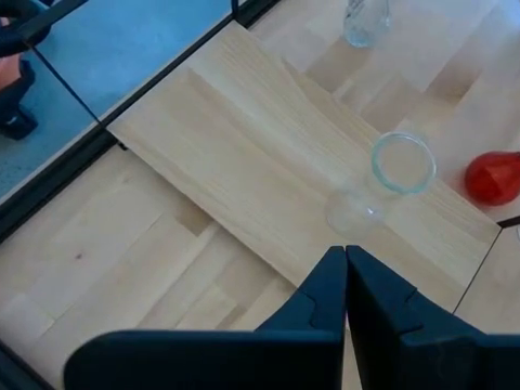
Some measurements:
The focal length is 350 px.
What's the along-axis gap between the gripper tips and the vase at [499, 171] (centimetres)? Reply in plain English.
The forward distance from the fingertips along the tool axis to the vase at [499, 171] is 29.9 centimetres.
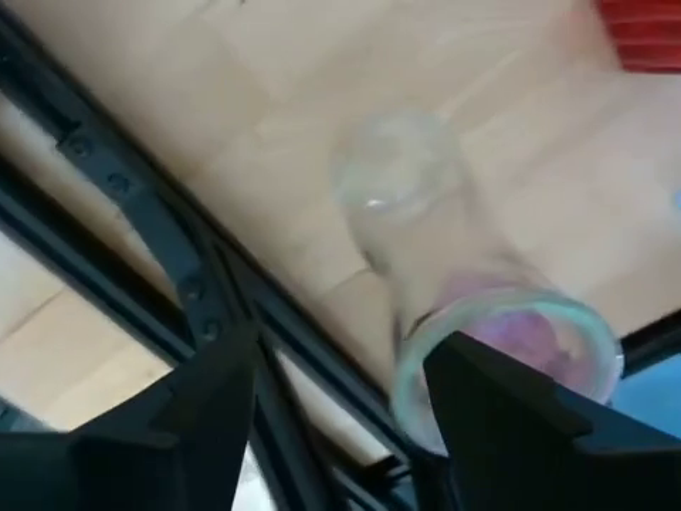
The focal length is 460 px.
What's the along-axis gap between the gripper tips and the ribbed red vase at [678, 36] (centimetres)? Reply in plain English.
The forward distance from the fingertips along the tool axis to the ribbed red vase at [678, 36] is 7.8 centimetres.
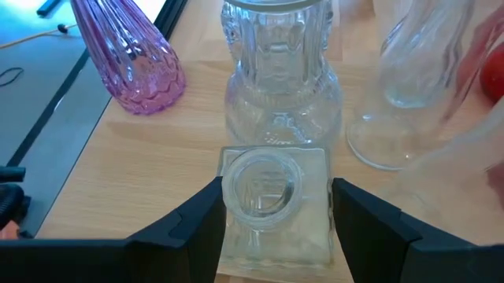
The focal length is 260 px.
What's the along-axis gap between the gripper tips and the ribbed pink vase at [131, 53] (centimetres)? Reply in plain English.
The forward distance from the fingertips along the tool axis to the ribbed pink vase at [131, 53] is 10.9 centimetres.
